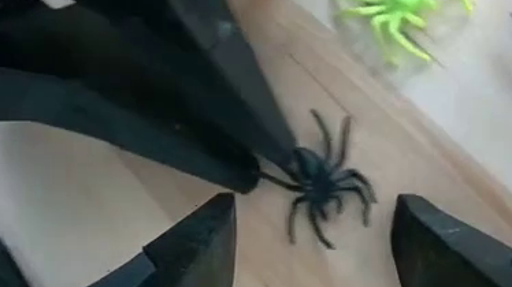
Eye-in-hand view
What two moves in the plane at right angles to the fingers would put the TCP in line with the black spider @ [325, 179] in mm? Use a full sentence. To center the black spider @ [325, 179] on the tool axis, the gripper moves 1 mm to the right and 6 mm up.
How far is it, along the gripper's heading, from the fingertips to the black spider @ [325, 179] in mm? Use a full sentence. Along the tool axis, the black spider @ [325, 179] sits beyond the tool tip by 10 mm.
